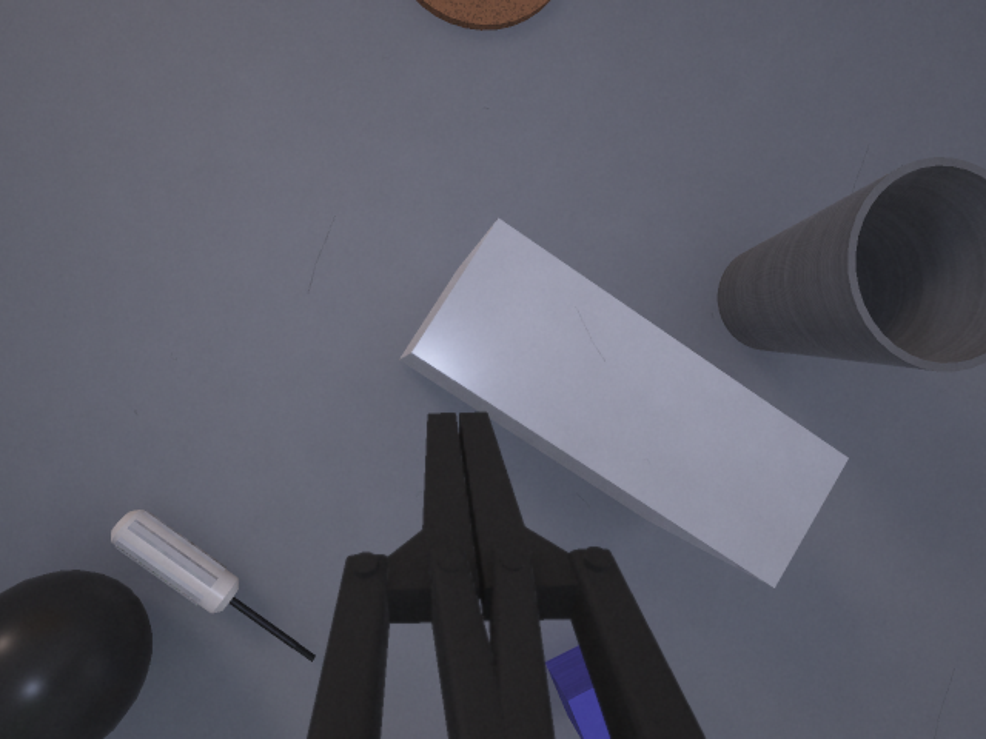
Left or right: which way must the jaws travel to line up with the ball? left
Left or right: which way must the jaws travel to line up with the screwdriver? left
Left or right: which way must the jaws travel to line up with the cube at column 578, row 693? right
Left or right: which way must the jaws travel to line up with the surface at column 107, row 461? left
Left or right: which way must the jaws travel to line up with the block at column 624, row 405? right
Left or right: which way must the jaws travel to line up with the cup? right
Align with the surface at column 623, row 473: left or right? right
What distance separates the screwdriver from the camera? 206mm
